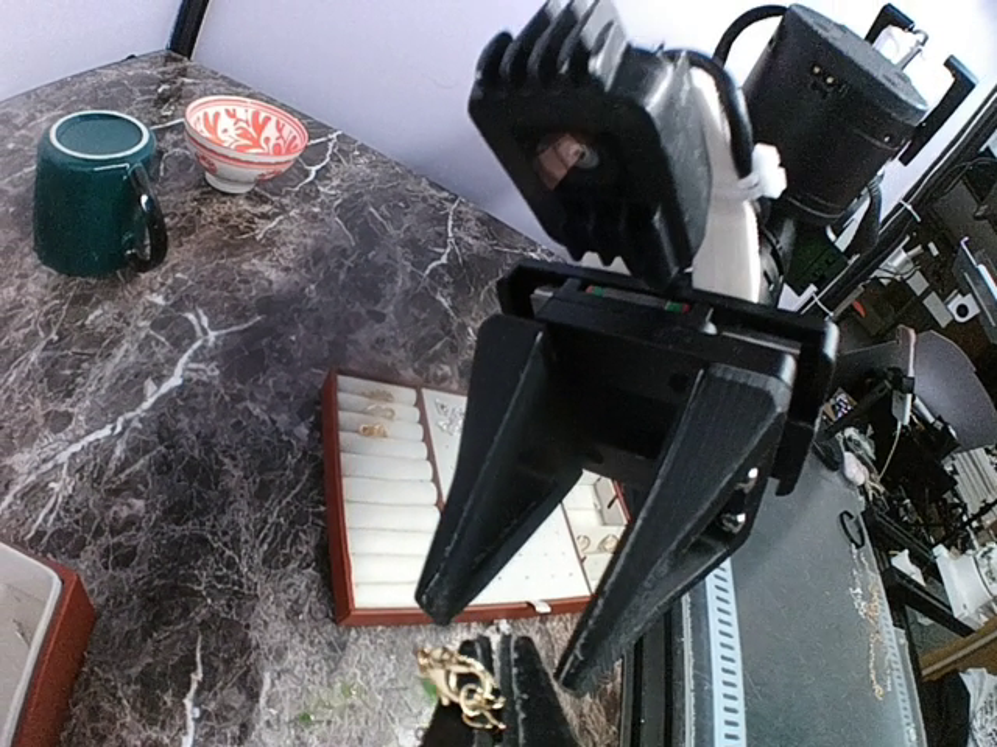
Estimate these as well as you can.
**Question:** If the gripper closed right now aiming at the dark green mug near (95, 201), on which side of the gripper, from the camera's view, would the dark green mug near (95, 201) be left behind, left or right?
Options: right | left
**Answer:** left

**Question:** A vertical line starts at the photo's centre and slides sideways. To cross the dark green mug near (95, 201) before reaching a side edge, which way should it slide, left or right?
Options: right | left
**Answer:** left

